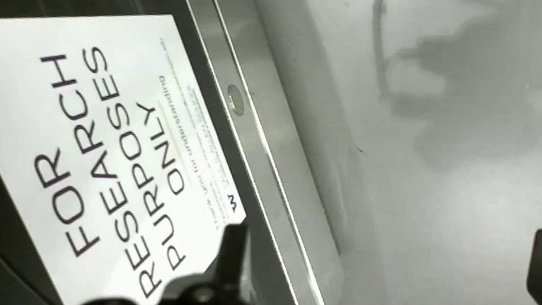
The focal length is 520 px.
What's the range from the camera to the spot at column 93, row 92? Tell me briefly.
Roughly 36 cm.
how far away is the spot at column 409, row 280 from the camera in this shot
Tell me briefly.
Looks like 97 cm.
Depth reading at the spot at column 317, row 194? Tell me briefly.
The depth is 94 cm.
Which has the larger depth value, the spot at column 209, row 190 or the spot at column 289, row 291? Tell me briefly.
the spot at column 289, row 291
